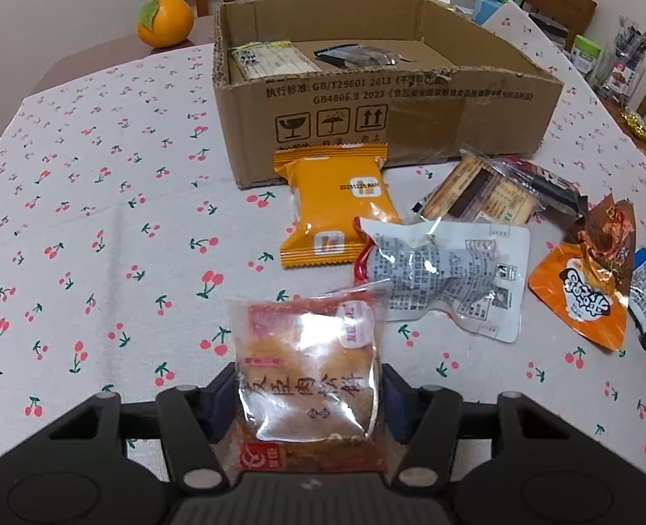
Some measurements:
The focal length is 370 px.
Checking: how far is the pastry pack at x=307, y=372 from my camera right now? 0.130 meters
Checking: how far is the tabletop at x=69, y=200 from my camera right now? 0.228 meters
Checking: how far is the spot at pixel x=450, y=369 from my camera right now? 0.167 meters
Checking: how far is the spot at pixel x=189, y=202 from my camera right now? 0.226 meters
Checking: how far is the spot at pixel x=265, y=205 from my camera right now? 0.225 meters
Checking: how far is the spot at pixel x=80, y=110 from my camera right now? 0.313 meters
